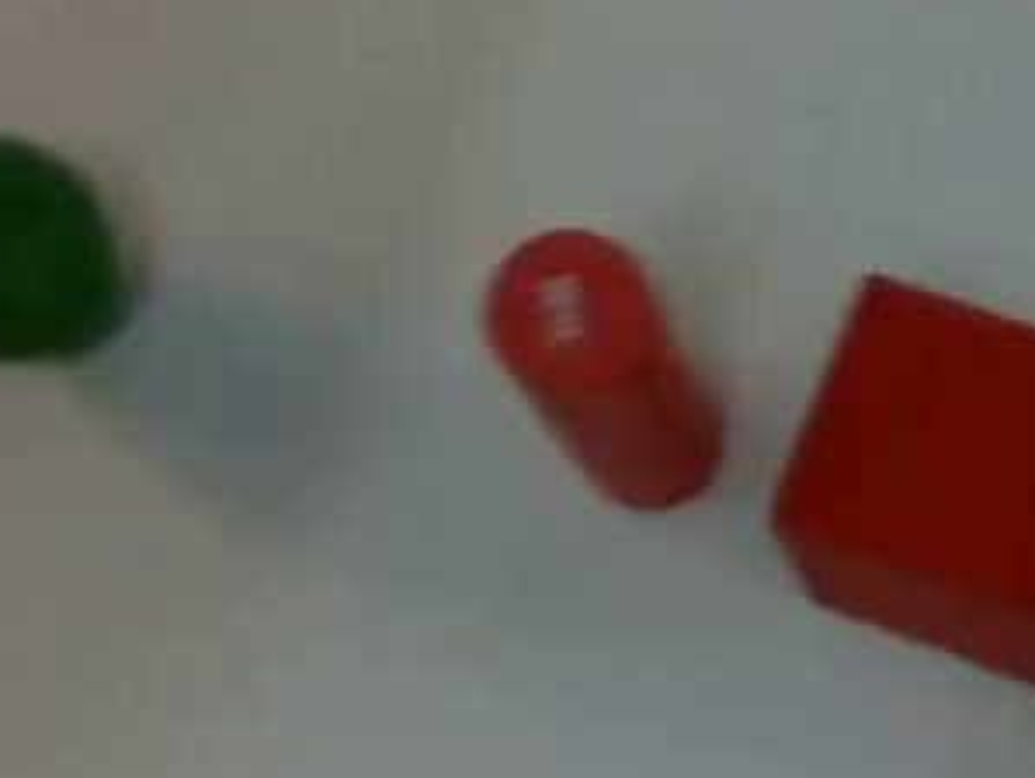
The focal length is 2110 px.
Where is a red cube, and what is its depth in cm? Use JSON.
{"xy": [956, 474], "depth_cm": 33.7}
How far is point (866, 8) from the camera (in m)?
0.418
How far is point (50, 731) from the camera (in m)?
0.401
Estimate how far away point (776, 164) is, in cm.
41.2
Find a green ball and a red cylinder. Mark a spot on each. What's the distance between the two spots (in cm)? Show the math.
Green ball: pixel (5, 248), depth ≈ 37.8 cm
Red cylinder: pixel (599, 366), depth ≈ 33.8 cm
Gap in the image plane ≈ 11.2 cm
Depth gap = 37.8 − 33.8 = 4.0 cm
Straight-line distance = √(gap in the image plane² + depth gap²) = √(11.2² + 4.0²) = 11.9 cm
